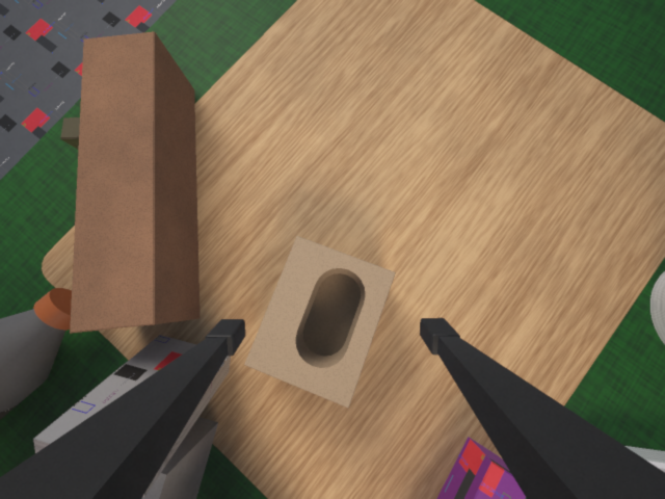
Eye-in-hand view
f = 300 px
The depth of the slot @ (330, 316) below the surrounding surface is 0.042 meters.
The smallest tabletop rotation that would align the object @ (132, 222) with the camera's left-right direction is 84°.
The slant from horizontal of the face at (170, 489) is 90°.
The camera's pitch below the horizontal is 80°.
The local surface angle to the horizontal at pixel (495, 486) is 0°.
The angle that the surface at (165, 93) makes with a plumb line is 0°.
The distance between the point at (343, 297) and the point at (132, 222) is 0.158 meters.
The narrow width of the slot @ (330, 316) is 0.035 meters.
